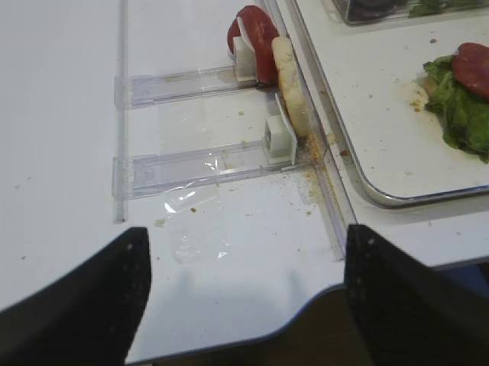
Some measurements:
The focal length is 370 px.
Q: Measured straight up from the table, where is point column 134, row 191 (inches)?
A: 0.0 inches.
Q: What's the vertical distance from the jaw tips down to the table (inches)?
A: 6.3 inches.
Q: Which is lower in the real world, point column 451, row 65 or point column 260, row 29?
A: Point column 451, row 65.
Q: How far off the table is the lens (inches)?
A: 10.8 inches.
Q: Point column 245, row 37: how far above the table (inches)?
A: 1.9 inches.
